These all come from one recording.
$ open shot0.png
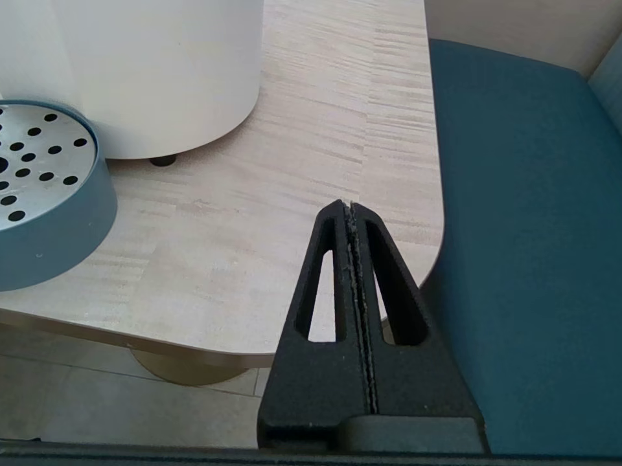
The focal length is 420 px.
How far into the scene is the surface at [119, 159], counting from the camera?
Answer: Its depth is about 33 cm.
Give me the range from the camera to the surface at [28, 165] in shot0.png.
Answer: 25 cm.
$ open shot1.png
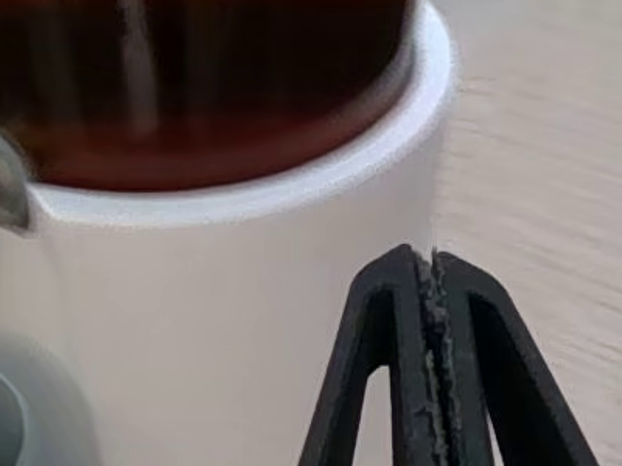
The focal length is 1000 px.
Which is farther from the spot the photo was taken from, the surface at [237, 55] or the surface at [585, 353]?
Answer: The surface at [585, 353] is farther.
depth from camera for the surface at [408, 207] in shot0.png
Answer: I'd say 33 cm.
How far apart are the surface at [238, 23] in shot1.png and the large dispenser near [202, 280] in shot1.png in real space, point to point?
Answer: Just about 8 cm.
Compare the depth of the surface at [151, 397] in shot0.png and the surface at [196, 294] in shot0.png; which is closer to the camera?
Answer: The surface at [196, 294] in shot0.png, I think.
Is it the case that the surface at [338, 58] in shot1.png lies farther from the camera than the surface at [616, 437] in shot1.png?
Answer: No.
